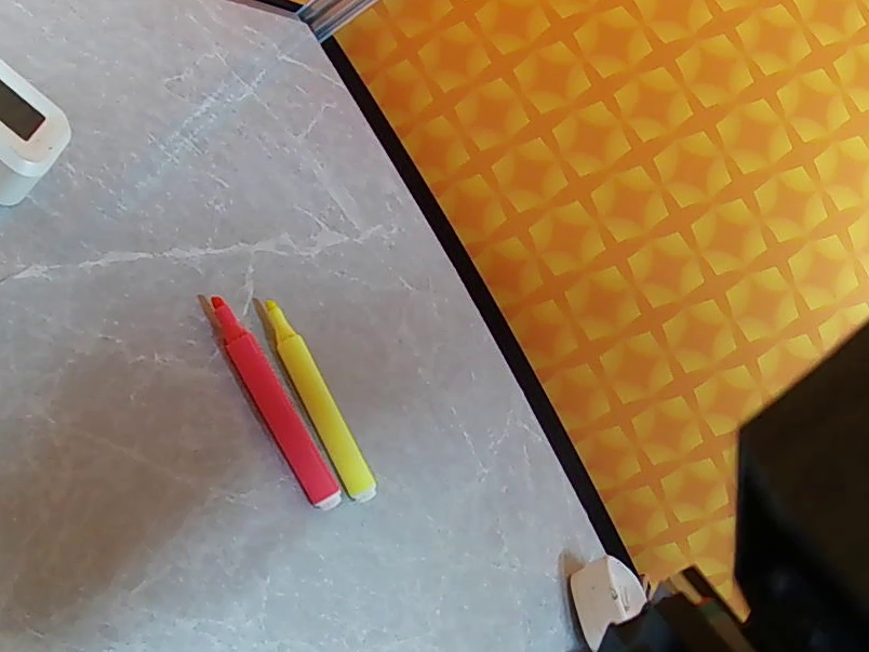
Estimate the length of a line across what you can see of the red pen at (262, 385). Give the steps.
Physical size: about 12.4 cm
Edges: (213, 298), (332, 507)
Size in the image = sqrt((332 - 213)^2 + (507 - 298)^2) = 241 px
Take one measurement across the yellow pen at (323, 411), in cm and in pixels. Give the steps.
Physical size: about 12.2 cm
Edges: (267, 302), (368, 499)
Size in the image = sqrt((368 - 267)^2 + (499 - 302)^2) = 221 px
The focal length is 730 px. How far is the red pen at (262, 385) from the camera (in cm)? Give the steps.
Depth = focal length * physical size / size in the image = 730 * 12.4 / 241 = 37.6 cm
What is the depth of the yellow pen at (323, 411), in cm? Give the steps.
Depth = focal length * physical size / size in the image = 730 * 12.2 / 221 = 40.3 cm
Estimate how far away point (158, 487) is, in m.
0.296
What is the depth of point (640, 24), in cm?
61.6
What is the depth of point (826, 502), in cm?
6.9
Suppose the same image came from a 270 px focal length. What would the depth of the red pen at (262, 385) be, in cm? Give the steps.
Depth = focal length * physical size / size in the image = 270 * 12.4 / 241 = 13.9 cm
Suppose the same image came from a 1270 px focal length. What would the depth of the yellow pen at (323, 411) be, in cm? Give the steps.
Depth = focal length * physical size / size in the image = 1270 * 12.2 / 221 = 70.1 cm
